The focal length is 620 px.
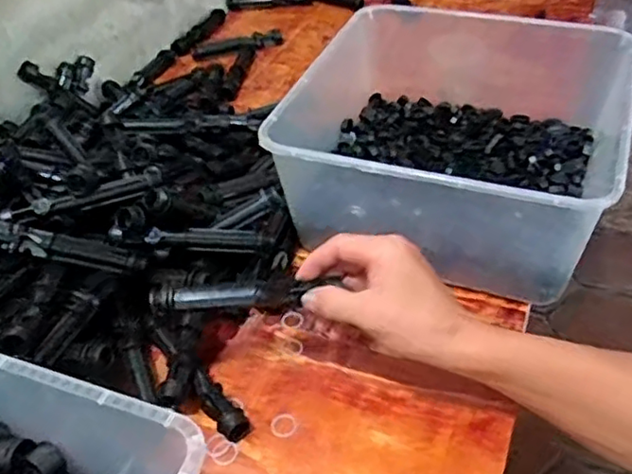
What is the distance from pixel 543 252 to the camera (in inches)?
19.77

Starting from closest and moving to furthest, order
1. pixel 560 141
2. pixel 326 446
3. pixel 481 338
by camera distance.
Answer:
pixel 481 338, pixel 326 446, pixel 560 141

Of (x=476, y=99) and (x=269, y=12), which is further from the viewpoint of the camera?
(x=269, y=12)

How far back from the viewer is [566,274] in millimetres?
512

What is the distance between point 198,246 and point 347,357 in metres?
0.166

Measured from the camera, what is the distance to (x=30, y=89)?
0.731m

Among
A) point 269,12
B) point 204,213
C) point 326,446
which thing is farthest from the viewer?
point 269,12

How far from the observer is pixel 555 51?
34.75 inches

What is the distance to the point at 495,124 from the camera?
2.340 feet

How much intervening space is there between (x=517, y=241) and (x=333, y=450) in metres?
0.222

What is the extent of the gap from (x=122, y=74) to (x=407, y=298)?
623 mm

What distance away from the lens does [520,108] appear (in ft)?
2.769

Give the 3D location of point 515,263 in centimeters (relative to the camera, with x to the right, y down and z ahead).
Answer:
(17.0, 2.3, 52.5)

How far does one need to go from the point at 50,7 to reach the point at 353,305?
1.845 ft

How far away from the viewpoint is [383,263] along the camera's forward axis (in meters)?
0.442

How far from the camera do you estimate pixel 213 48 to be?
96.1 centimetres

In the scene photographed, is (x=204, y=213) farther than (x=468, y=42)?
No

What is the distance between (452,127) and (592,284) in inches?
34.23

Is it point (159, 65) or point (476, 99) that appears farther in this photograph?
point (159, 65)

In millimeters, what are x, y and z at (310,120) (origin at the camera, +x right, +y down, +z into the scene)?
(-6, -141, 750)

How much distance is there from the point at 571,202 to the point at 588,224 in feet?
0.090

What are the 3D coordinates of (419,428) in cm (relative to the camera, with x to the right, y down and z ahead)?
(8.1, 14.9, 47.9)

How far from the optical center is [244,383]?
0.521 m
